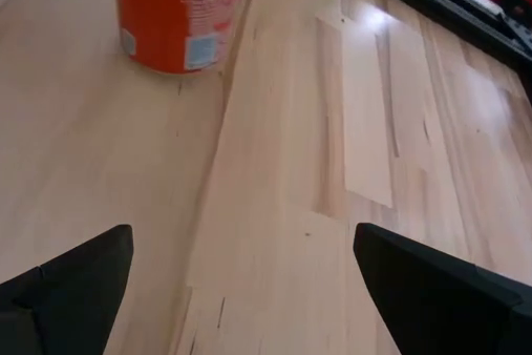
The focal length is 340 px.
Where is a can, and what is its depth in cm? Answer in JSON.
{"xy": [174, 18], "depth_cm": 16.8}
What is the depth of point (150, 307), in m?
0.146
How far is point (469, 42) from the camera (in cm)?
43.5
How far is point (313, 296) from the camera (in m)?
0.180
